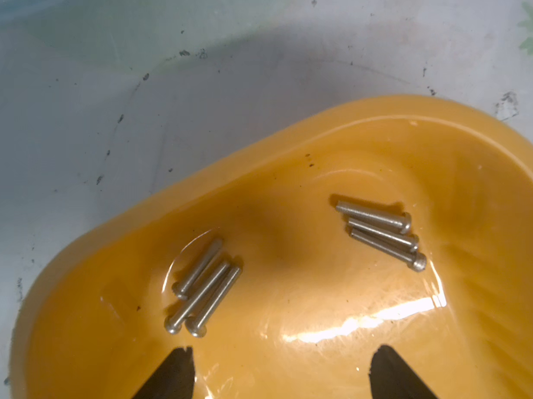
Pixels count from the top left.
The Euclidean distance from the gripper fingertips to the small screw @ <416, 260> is 7.6 centimetres.
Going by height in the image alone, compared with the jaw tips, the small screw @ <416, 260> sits higher.
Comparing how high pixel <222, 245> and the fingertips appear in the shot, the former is higher.
